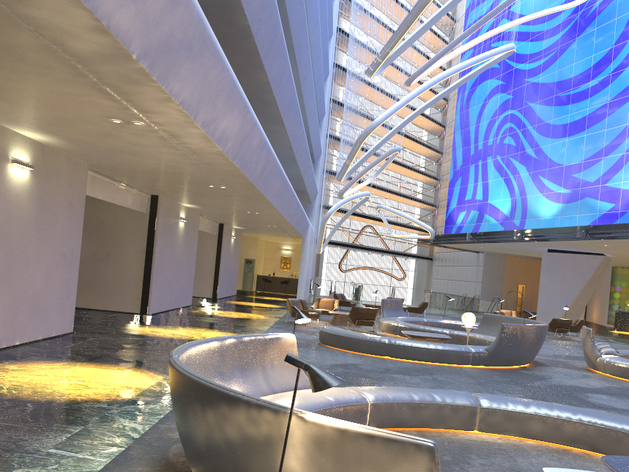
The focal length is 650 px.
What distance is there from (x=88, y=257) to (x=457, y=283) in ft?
132

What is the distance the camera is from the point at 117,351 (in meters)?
11.3

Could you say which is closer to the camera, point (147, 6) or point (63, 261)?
point (147, 6)

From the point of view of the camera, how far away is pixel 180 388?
14.0ft

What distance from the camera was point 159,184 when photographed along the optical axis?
16105 millimetres

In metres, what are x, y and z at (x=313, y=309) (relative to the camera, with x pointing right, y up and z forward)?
(-0.05, -2.35, 20.54)

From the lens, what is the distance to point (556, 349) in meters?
19.6

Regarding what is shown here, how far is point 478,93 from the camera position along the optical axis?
137 ft

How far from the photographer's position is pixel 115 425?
643cm

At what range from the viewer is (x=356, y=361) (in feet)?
41.8

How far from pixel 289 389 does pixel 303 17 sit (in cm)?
1514

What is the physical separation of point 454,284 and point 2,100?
49.7 meters

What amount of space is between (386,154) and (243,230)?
837 centimetres

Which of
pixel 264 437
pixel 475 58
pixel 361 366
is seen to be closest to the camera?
pixel 264 437

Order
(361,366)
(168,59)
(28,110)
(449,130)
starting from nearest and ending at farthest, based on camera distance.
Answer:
(168,59) → (28,110) → (361,366) → (449,130)

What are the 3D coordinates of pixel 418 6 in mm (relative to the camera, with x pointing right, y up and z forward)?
(2901, 6390, 18395)

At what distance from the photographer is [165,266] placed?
65.4 feet

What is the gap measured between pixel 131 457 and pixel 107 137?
19.9 feet

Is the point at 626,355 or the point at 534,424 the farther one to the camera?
the point at 626,355

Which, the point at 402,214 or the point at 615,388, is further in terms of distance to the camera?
the point at 402,214

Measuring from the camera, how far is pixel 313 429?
3228mm

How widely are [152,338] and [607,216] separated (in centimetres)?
2264

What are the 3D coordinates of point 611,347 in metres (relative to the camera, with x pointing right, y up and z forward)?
(6.80, -2.56, 14.59)
